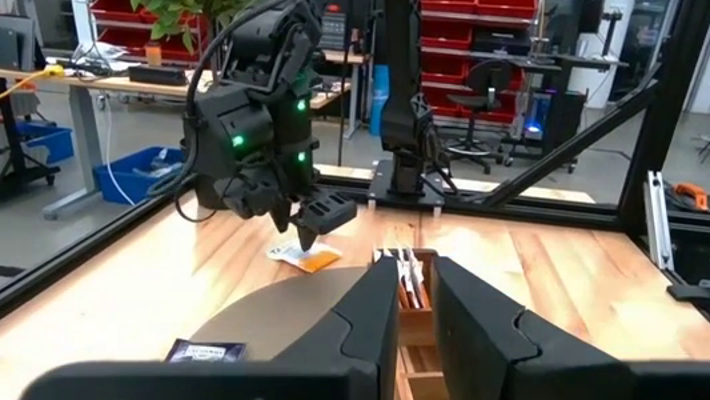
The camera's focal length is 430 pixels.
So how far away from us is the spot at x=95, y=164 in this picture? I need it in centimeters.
approx. 269.9 cm
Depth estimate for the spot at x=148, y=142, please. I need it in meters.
approx. 3.372 m
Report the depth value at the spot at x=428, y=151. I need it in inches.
approx. 26.6 in
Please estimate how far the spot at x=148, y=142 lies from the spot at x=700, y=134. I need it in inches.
approx. 210.2 in
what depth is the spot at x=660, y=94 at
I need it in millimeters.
approx. 589 mm
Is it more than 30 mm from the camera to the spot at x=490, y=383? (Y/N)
Y
